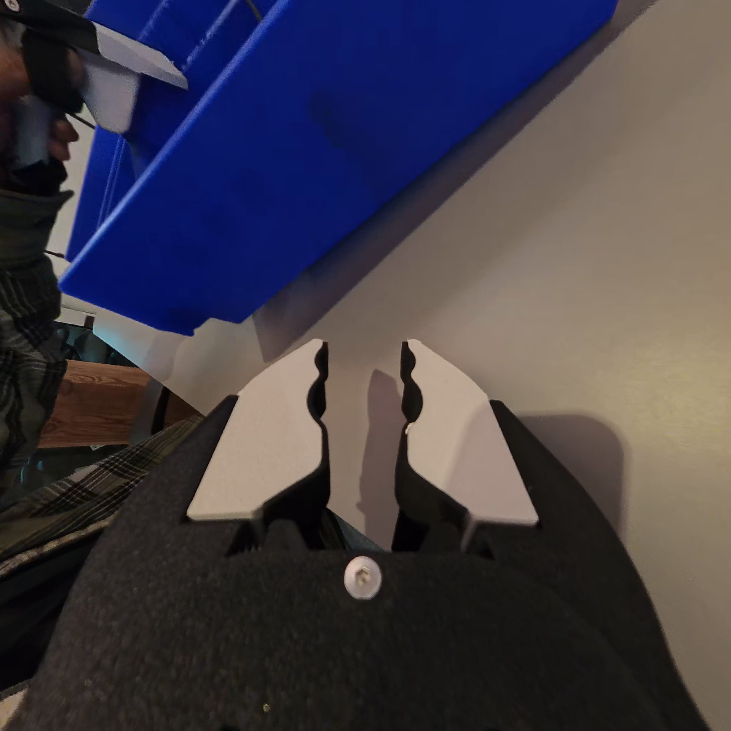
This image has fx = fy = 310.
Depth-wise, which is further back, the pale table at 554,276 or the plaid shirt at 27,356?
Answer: The plaid shirt.
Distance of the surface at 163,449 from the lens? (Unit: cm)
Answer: 39.1cm.
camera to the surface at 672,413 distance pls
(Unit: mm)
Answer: 113mm.
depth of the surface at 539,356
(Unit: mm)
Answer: 143mm.
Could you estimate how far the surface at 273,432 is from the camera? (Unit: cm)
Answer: 8.0cm.
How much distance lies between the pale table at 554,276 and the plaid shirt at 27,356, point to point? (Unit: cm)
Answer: 44.5cm.
